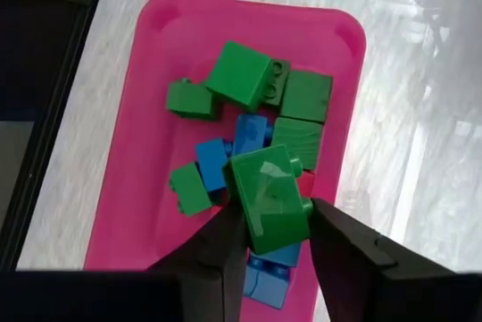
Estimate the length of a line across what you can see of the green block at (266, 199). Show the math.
Physical size ≈ 1.8 cm
Edges: (242, 206), (298, 191)
Size in the image = sqrt((298 - 242)^2 + (206 - 191)^2) = 58 px
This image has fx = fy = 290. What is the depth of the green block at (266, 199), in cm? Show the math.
Distance from the camera = focal length * physical size / size in the image = 290 * 1.8 / 58 = 9.0 cm
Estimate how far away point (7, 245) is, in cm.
25.5
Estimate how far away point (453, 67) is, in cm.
20.2
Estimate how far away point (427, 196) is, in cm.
20.0
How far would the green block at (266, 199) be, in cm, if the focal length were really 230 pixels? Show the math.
Distance from the camera = focal length * physical size / size in the image = 230 * 1.8 / 58 = 7.1 cm
